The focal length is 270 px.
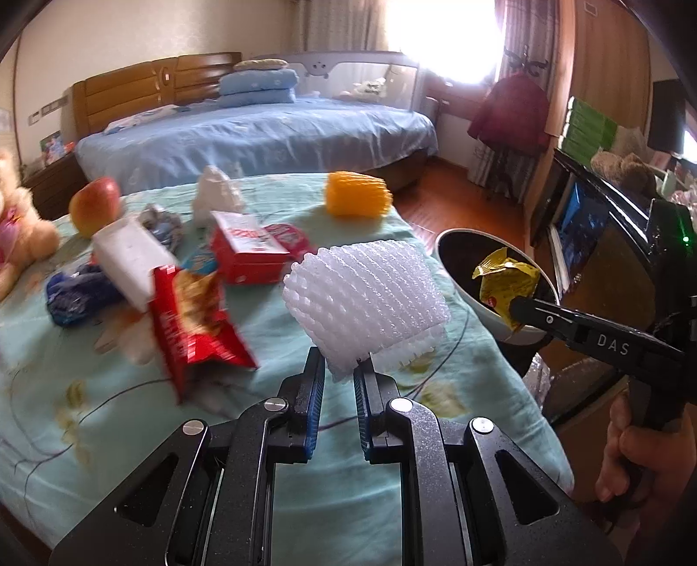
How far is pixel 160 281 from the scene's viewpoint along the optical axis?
5.16 inches

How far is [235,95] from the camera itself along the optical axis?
1.330 meters

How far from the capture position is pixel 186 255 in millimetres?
253

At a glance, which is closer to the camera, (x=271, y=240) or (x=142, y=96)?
(x=271, y=240)

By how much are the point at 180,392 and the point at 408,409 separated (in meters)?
0.135

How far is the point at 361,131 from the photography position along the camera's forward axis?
2.893ft

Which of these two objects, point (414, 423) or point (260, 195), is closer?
point (414, 423)

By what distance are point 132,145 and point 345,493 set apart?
76.1 centimetres

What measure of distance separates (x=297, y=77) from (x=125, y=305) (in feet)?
5.955

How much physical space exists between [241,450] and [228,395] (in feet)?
0.346

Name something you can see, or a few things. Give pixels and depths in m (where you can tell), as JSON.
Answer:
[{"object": "orange foam net", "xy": [357, 198]}, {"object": "turquoise tablecloth", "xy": [262, 331], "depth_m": 0.192}, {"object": "white foam fruit net", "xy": [366, 301]}, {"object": "red-and-white box", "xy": [246, 246], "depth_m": 0.205}, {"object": "white foam block", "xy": [129, 261], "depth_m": 0.167}, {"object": "blue wrapper", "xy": [76, 292]}]

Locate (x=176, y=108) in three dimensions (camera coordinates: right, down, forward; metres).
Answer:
(-1.222, -1.368, 1.459)

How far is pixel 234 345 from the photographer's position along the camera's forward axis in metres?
0.157

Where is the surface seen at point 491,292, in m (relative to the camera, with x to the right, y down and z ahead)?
(0.118, 0.005, 0.180)

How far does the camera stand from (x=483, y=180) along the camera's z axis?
200.6cm

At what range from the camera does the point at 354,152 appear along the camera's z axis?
0.888 meters

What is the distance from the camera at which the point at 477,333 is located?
0.666 feet

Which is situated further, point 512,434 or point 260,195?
point 260,195
